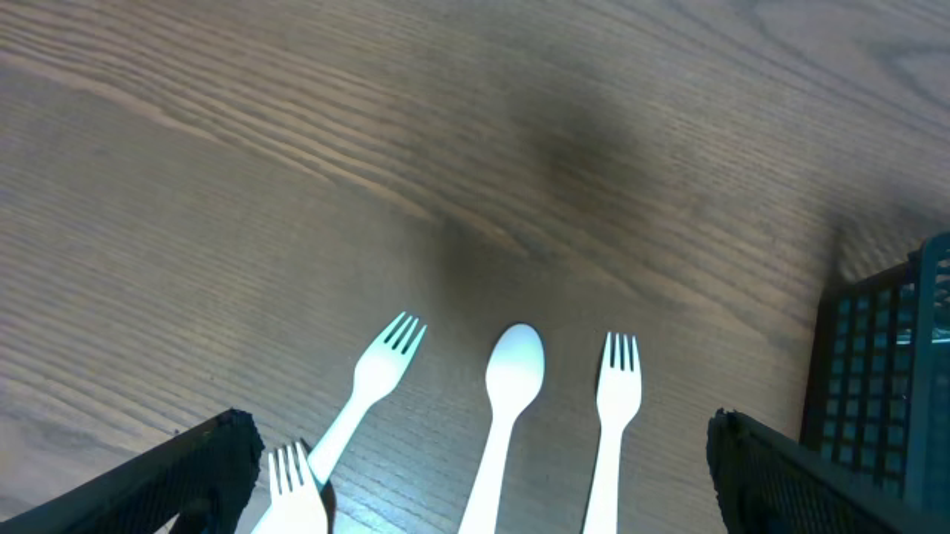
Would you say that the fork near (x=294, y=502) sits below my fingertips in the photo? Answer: Yes.
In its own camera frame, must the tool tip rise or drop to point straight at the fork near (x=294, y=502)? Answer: Needs to go down.
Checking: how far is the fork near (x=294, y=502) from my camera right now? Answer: Maybe 26.2cm.
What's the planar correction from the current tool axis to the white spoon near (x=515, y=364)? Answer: Go 2.2cm right and 10.4cm down.
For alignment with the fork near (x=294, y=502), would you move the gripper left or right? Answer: It's left for the fork near (x=294, y=502).
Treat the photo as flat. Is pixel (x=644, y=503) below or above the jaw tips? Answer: Pixel (x=644, y=503) appears below the jaw tips in the photo.
